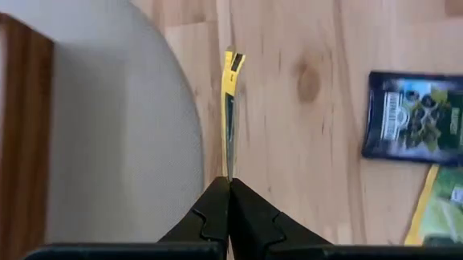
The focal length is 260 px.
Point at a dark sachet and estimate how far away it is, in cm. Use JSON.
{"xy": [410, 116], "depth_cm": 18.1}
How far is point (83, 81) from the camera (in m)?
0.221
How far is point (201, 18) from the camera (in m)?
0.208
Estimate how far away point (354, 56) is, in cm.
19.2
